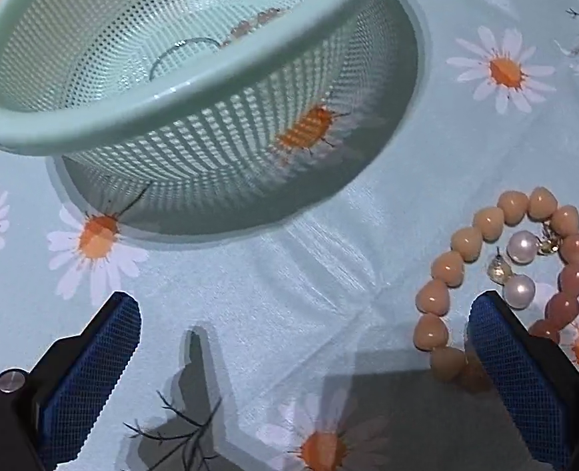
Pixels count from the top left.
Does the camera see the spot at (203, 9) from a shorter distance than the spot at (384, 204)? -> No
Could you tell me how far apart the spot at (384, 204) and the spot at (71, 317) really are? A rough figure will do. Don't use digits. -> Fourteen centimetres
Give me the range from the camera to the spot at (105, 69). A rough figure will do. Don't use digits. -> Twenty-two centimetres
Depth to the spot at (71, 317), please. A rough figure will do. Don't use digits. -> Sixteen centimetres
What's the depth to the spot at (129, 325)? A rough figure will do. Don't use digits. -> Eleven centimetres
Along the viewing direction, how far away is the spot at (231, 369)? A rough figure will do. Don't use digits. -> Fourteen centimetres
